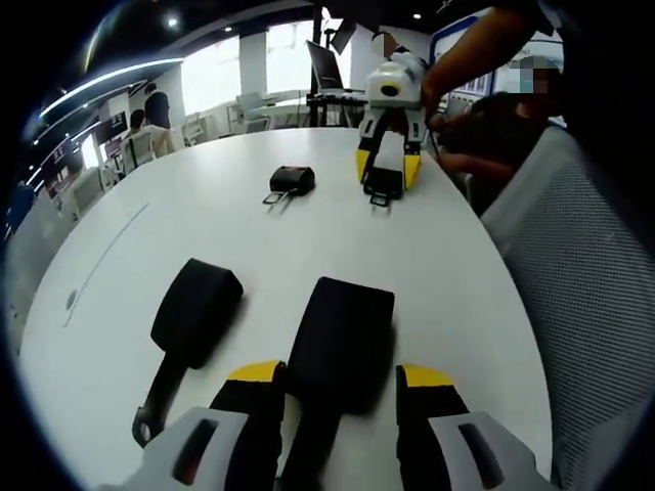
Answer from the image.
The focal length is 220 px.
camera range to the spot at pixel column 419, row 270 - 177 millimeters
the spot at pixel column 247, row 254 range from camera - 191 millimeters
true distance the spot at pixel column 363, row 190 to the spot at pixel column 496, row 254 - 179 millimeters
